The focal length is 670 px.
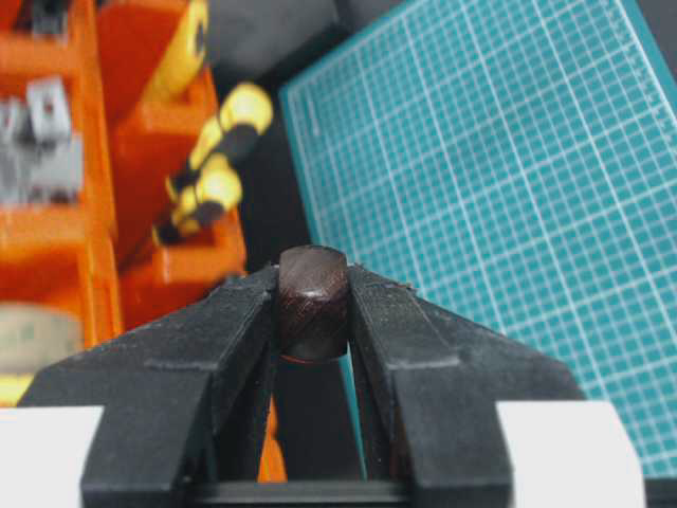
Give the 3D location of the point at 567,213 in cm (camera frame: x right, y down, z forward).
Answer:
(16.4, -2.5, 45.7)

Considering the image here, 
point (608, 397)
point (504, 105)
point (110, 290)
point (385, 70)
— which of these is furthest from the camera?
point (385, 70)

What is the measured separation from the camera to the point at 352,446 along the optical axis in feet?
1.71

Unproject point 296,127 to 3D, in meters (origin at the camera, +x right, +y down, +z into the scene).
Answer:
(-0.027, -0.114, 0.629)

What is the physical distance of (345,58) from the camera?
0.61 metres

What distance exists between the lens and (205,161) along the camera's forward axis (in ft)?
1.33

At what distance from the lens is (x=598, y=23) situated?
0.47m

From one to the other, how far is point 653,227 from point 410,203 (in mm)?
180

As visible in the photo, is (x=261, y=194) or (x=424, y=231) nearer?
(x=424, y=231)

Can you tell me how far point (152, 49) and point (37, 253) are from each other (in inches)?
9.54

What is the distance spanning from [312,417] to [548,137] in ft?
0.94

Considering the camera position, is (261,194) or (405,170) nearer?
(405,170)

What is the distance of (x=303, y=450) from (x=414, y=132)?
275 mm

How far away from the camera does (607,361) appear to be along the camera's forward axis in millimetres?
421

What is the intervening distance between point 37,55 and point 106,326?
0.574 feet

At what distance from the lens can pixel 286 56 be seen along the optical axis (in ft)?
2.09

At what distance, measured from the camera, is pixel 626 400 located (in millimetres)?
409

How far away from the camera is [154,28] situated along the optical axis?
1.652ft

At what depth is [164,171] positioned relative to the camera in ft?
1.59

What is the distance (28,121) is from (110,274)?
10.3 centimetres

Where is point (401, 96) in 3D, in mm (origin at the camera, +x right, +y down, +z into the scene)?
(63, -128, 564)

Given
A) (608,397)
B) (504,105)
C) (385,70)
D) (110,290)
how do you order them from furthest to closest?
(385,70), (504,105), (608,397), (110,290)

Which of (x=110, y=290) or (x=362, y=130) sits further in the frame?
(x=362, y=130)
